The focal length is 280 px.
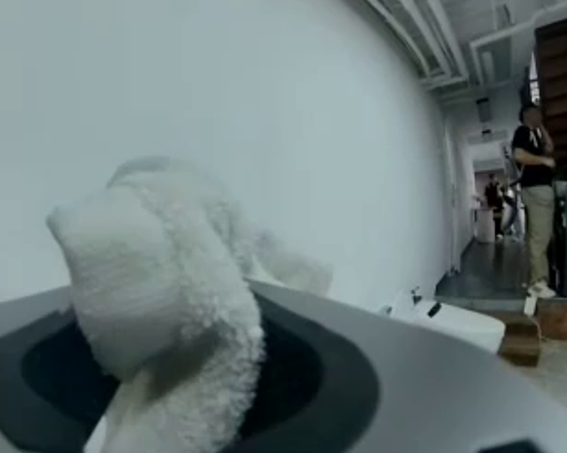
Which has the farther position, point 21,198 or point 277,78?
point 277,78

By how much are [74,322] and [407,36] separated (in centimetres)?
270.1

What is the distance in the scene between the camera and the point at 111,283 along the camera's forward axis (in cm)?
7.0

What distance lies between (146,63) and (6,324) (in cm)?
68.7

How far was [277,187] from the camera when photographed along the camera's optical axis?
36.80 inches

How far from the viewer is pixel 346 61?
54.67 inches

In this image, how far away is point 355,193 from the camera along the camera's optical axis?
138.4cm

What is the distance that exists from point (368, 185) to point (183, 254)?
4.970 ft

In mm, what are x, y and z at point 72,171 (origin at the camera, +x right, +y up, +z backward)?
(-409, 90, -439)

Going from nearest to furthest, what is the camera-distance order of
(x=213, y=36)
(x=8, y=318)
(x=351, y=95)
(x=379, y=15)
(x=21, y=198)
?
(x=8, y=318)
(x=21, y=198)
(x=213, y=36)
(x=351, y=95)
(x=379, y=15)

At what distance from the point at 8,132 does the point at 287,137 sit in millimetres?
843

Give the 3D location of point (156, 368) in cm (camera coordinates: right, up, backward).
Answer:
(-3.5, -4.5, -7.9)

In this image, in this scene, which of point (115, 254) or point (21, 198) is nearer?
point (115, 254)

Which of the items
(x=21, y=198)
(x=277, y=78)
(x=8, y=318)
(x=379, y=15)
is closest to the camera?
(x=8, y=318)

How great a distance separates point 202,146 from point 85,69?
0.356 meters

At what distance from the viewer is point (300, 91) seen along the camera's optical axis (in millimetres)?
1036

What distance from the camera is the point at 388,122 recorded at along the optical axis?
1821mm

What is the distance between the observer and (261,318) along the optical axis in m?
0.087

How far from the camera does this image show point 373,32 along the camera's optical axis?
183.9 cm

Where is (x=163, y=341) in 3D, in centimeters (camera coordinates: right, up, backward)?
(-3.2, -3.5, -7.7)

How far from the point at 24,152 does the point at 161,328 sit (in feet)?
1.776

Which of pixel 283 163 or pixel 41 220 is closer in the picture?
pixel 41 220

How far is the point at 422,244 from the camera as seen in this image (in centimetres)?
239.7
